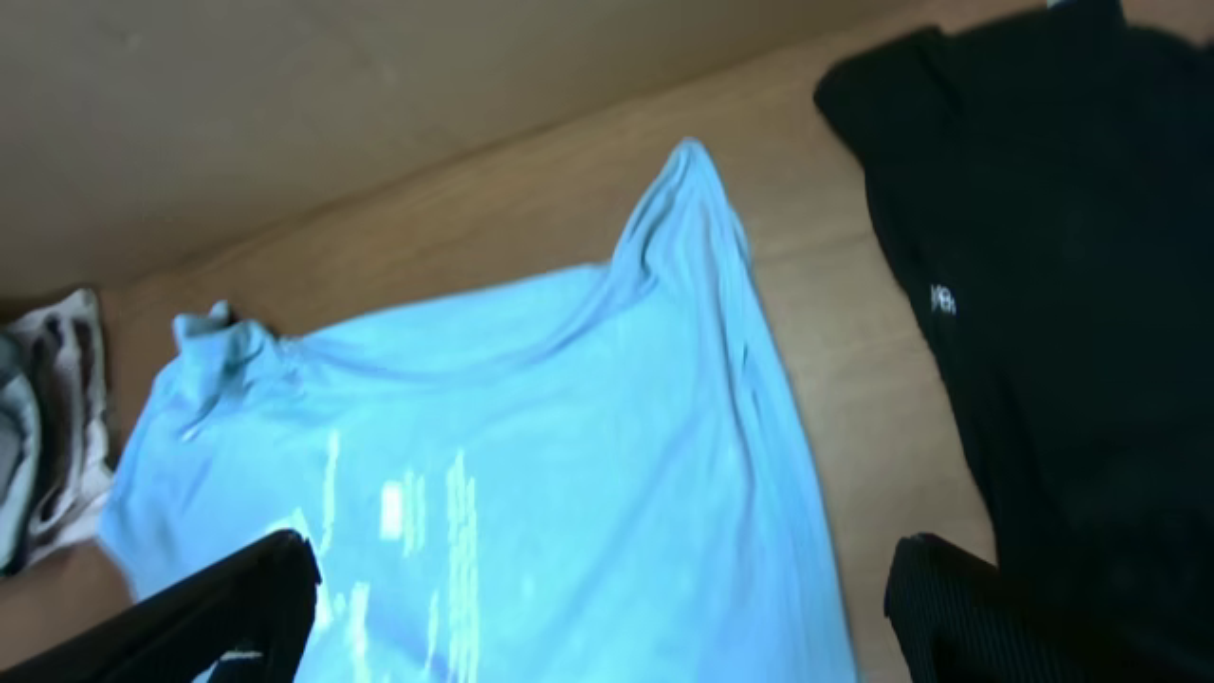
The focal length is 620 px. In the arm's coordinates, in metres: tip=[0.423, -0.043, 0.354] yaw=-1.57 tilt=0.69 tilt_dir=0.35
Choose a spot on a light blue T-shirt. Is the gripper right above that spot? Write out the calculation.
Light blue T-shirt: at (520, 443)
Where the gripper would land: (740, 491)
Offset right in the picture ≈ -0.170 m
Offset up in the picture ≈ 0.034 m
Picture right, in the arm's axes = (cos(yaw), sin(yaw)) = (cos(-1.57), sin(-1.57)) = (0.001, -1.000)
Picture up, in the arm's axes = (-sin(yaw), cos(yaw)) = (1.000, 0.001)
Move = offset right × picture right + offset up × picture up = -0.170 × (0.001, -1.000) + 0.034 × (1.000, 0.001) = (0.034, 0.170) m
Target = tip + move = (0.423, -0.043) + (0.034, 0.170) = (0.457, 0.127) m
Distance to move = √(0.034² + 0.170²) = 0.173 m
Lined up (within 0.02 m)? 0.173 ≥ 0.02, so no
